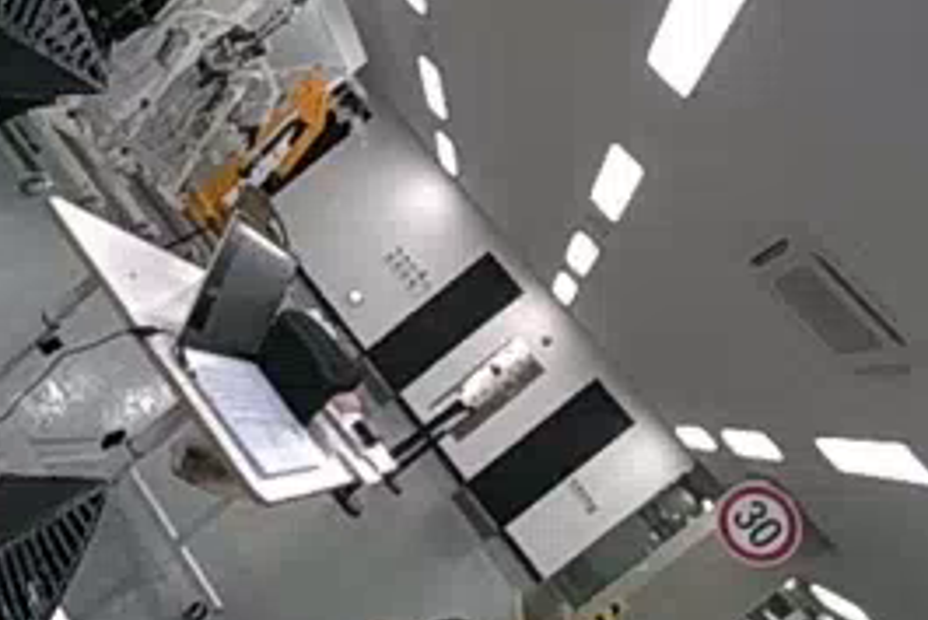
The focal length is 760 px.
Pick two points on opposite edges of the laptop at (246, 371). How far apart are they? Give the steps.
Real size ≈ 37.2 cm
Opposite edges: (226, 234), (262, 473)
Apparent size = √((262 - 226)² + (473 - 234)²) = 242 px
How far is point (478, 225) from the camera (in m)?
8.800
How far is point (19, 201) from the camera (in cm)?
328.6
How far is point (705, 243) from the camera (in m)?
4.658
